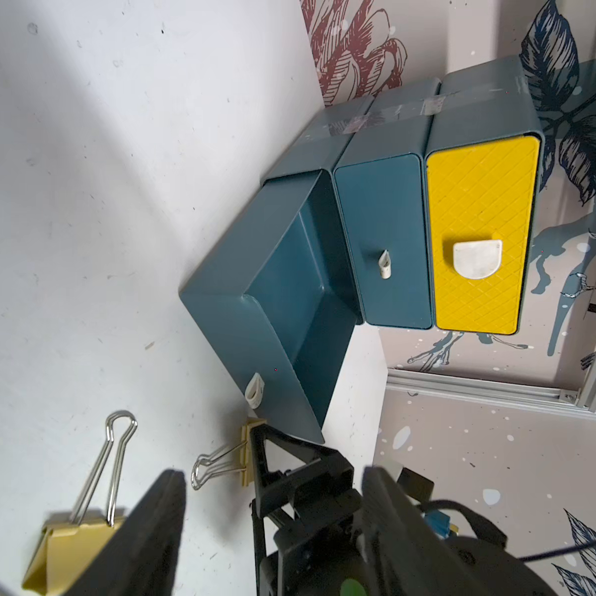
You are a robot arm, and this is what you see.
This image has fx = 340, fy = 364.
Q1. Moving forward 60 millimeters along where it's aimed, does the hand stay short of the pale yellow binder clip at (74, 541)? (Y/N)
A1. N.

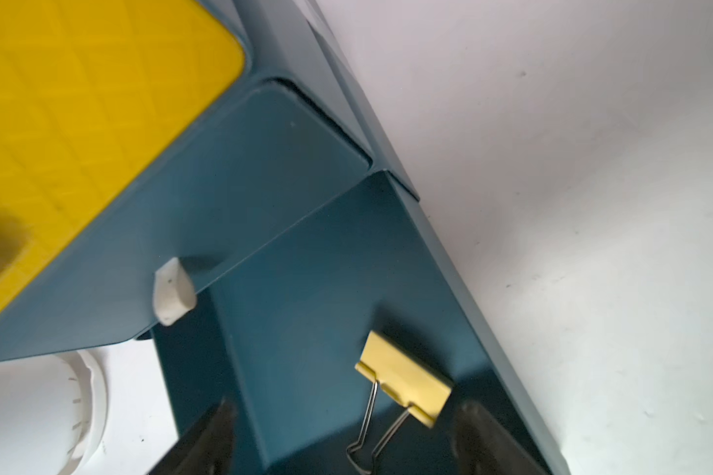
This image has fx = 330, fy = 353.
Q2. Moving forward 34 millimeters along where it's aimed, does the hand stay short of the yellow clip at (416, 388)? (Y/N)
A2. Y.

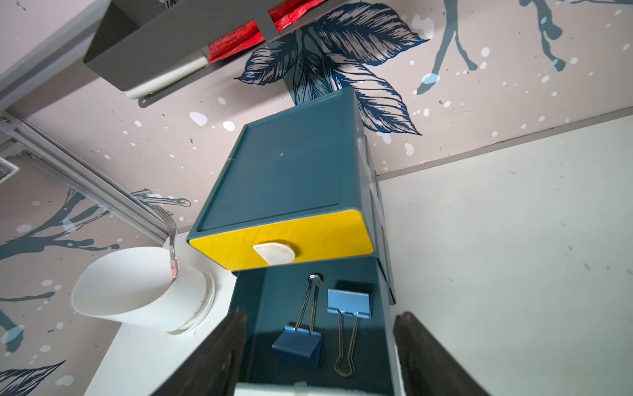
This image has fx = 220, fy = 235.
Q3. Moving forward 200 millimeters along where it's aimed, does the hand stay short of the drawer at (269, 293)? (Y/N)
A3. N.

